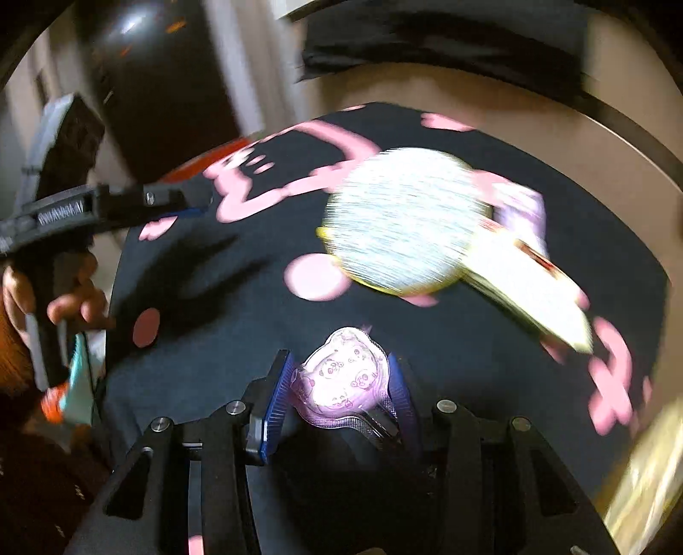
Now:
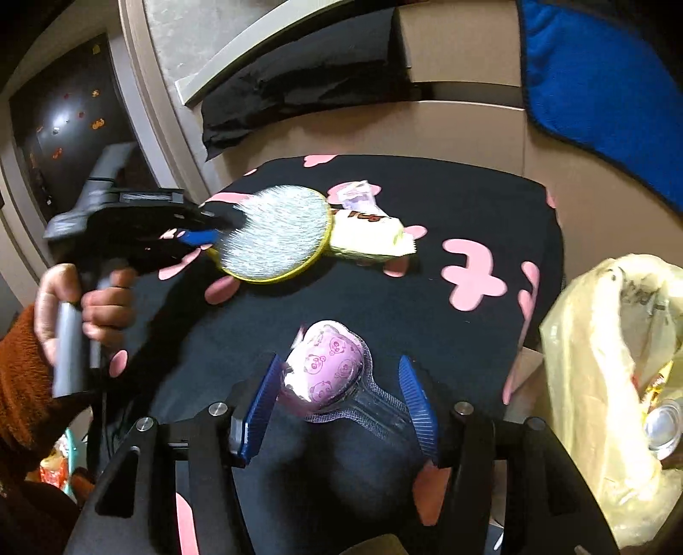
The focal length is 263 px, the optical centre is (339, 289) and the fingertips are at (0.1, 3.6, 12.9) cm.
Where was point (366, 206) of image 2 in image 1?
[532, 235]
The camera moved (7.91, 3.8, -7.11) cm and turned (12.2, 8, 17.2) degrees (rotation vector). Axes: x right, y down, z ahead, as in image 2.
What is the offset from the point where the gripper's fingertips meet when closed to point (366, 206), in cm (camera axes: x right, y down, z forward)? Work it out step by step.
In image 1: (532, 235)
Lens distortion: too large to triangulate
Depth by eye ~ 25.9 cm
Right of the camera ~ 2.7 cm
Down from the camera ~ -8.5 cm
Offset = (right, down, depth) - fingertips = (2.7, -8.5, 25.9) - (0.1, 3.6, 12.9) = (2.6, -12.1, 13.0) cm
Would the fingertips close on that exact spot? no
